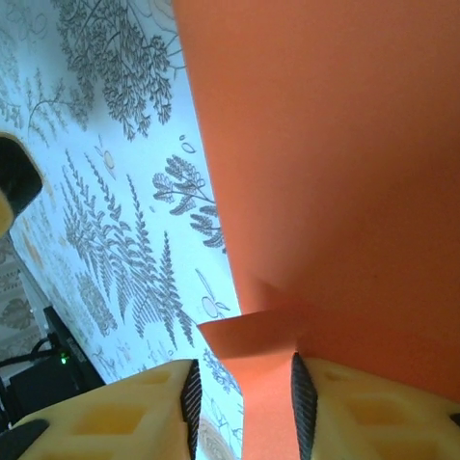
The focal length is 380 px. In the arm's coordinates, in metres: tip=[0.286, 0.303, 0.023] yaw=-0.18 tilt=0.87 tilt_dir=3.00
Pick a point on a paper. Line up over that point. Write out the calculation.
Paper: pixel (255, 332)
Spot straight below the gripper: (260, 366)
Offset right in the image ≈ -0.004 m
Offset up in the image ≈ 0.008 m
Image right, in the arm's axes = (cos(yaw), sin(yaw)) = (cos(-0.18), sin(-0.18)) = (0.984, -0.179)
Image up, in the arm's axes = (-sin(yaw), cos(yaw)) = (0.179, 0.984)
Move = offset right · image right + offset up · image up = -0.004 · (0.984, -0.179) + 0.008 · (0.179, 0.984) = (-0.003, 0.009) m
Target = tip + move = (0.286, 0.303) + (-0.003, 0.009) = (0.283, 0.312) m
Length of the move = √((-0.003)² + 0.009²) = 0.009 m
Already lined up (within 0.02 m)? 0.009 < 0.02, so yes
